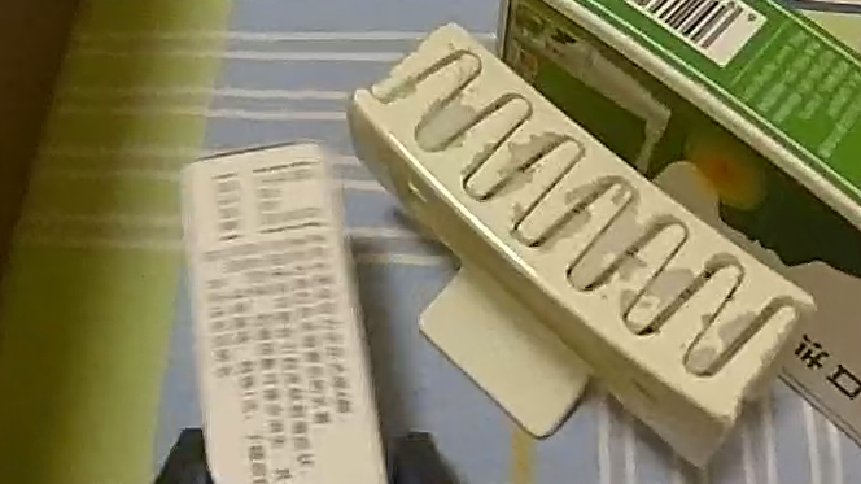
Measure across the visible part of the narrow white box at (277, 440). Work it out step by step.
True span ≈ 2.4 cm
Opposite edges: (206, 452), (379, 423)
Apparent span = sqrt((379 - 206)^2 + (452 - 423)^2) = 175 px
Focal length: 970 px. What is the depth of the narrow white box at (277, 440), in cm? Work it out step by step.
Depth = focal length * true span / apparent span = 970 * 2.4 / 175 = 13.3 cm
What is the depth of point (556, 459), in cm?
15.8
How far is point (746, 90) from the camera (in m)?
0.126
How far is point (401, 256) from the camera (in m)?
0.178
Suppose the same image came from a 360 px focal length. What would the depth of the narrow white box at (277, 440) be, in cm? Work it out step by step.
Depth = focal length * true span / apparent span = 360 * 2.4 / 175 = 4.9 cm
